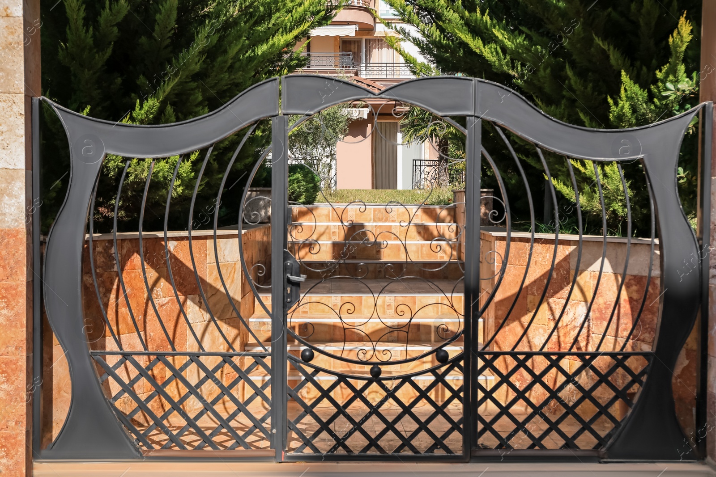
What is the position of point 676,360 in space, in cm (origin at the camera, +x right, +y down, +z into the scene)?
(199, 76, 361)

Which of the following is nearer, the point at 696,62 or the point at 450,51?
the point at 696,62

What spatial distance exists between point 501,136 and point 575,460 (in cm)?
205

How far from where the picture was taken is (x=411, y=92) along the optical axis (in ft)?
11.5

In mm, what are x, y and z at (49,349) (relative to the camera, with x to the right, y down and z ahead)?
(-2088, 752, 3922)

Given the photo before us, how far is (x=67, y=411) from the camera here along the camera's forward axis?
4172mm

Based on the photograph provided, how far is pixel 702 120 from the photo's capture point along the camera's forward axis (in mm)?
3543

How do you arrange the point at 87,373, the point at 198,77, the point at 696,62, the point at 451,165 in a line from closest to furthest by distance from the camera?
1. the point at 87,373
2. the point at 696,62
3. the point at 198,77
4. the point at 451,165

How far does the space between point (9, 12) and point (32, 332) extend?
186 cm

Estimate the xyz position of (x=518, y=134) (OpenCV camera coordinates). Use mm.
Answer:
(985, -640, 3555)

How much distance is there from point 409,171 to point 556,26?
13.4m

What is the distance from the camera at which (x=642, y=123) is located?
4875 mm

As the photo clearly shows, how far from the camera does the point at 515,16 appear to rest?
676cm

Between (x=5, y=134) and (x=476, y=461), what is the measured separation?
134 inches

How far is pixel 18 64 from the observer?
3.28m

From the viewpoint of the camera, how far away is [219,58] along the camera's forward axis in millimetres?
5430

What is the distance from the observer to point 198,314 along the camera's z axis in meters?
4.97

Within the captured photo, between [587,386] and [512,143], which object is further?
[512,143]

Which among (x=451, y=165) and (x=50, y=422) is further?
(x=451, y=165)

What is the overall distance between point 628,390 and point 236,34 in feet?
15.7

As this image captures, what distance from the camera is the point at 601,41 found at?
4.87 metres

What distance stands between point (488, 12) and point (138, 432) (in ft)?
18.5

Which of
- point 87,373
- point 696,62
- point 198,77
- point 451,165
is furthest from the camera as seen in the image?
point 451,165
